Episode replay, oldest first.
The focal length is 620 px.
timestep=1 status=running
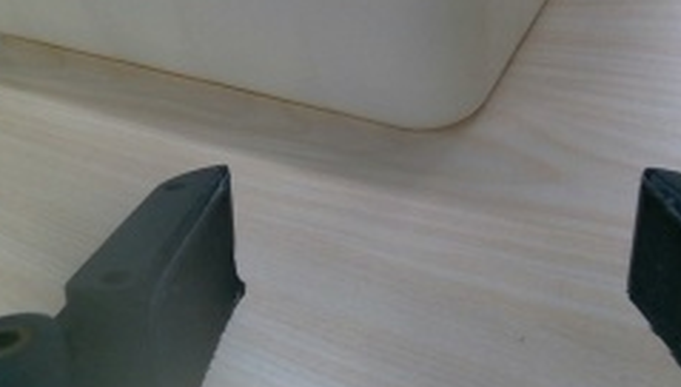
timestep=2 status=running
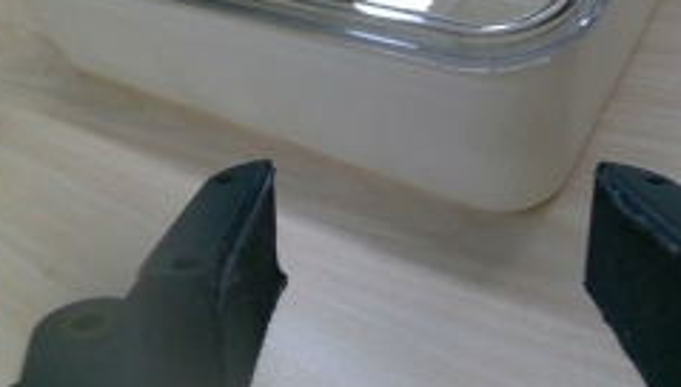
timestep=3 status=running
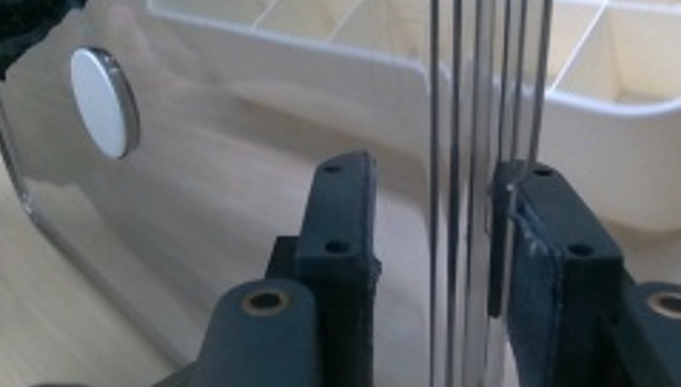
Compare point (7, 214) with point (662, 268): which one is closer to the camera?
The nearer one is point (662, 268).
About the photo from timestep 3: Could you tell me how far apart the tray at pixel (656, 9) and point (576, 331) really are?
About 6.7 inches.
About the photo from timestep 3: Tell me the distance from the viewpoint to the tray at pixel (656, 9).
Approximately 8.0 inches.
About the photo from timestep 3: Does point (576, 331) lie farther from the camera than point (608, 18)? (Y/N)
N.
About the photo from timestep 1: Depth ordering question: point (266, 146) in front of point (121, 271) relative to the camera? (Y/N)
N.
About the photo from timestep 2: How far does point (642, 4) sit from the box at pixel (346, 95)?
Around 4.8 inches.
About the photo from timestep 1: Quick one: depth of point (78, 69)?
Approximately 11.8 inches.
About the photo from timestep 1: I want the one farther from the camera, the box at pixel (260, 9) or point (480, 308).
The box at pixel (260, 9) is further away.
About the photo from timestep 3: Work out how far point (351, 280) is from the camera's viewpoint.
Around 3.0 inches.
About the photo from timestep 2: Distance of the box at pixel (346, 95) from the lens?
That's 8.1 inches.
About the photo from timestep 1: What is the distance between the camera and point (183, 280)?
It's about 3.1 inches away.
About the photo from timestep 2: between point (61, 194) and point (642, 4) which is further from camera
Point (61, 194) is deeper.
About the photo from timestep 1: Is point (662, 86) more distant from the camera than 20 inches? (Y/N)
N.
